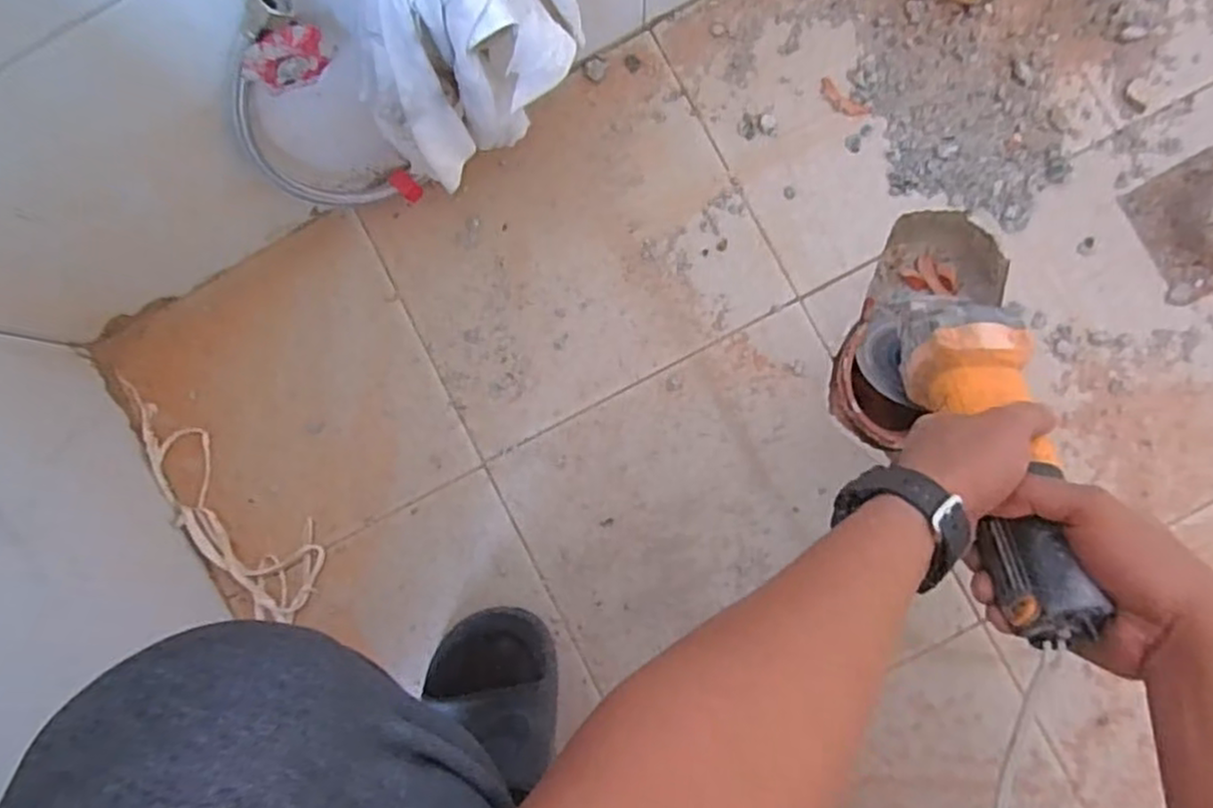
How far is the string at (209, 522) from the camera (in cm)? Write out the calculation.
Opposite edges: (115, 377), (309, 599)
Physical span ≈ 24.8 cm
Span in pixels = √((309 - 115)² + (599 - 377)²) = 295 px
Focal length ≈ 710 px
Depth = focal length · physical span / span in pixels = 710 · 24.8 / 295 = 59.7 cm
